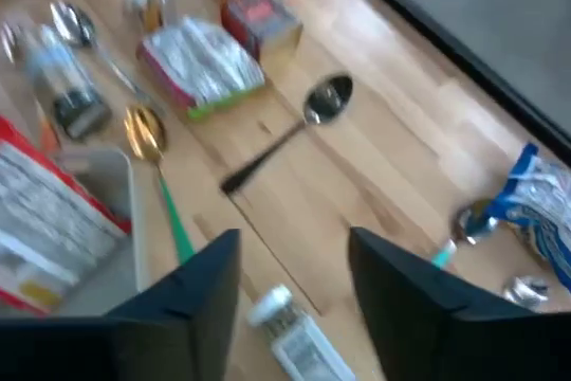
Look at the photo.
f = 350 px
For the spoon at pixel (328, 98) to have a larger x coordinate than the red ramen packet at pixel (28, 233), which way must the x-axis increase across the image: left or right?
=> Right
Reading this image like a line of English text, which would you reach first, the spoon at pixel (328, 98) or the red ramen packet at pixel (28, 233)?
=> The red ramen packet
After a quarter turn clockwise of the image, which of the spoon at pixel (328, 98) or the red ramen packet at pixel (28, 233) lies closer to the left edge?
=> The red ramen packet
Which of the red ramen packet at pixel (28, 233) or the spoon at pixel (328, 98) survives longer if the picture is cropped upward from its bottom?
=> The spoon
